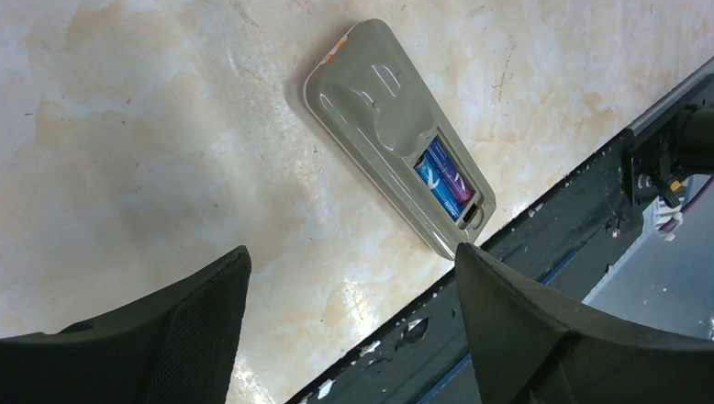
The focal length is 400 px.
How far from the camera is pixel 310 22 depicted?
0.538ft

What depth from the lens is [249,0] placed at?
14.9 cm

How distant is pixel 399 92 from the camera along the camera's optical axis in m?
0.170

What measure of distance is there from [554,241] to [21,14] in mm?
326

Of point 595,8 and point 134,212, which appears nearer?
point 134,212

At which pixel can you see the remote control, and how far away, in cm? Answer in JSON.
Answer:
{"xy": [386, 133], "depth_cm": 17.2}

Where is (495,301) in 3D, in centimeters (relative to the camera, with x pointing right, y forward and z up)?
(3.8, 10.8, -2.7)

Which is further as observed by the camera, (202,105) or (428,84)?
(428,84)

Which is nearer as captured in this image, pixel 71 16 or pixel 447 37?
pixel 71 16

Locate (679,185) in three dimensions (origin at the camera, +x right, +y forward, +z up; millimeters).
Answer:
(324, 396, 16)

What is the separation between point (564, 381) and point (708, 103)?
0.486 m

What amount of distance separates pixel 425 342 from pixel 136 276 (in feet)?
0.554

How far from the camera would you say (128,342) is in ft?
0.211

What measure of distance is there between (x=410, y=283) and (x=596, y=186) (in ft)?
0.670

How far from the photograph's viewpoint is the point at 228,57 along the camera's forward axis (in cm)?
14.9

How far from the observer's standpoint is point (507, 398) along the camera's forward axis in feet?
0.329

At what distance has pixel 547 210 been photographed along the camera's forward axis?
0.294 meters

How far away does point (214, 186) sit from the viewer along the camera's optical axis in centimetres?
15.6
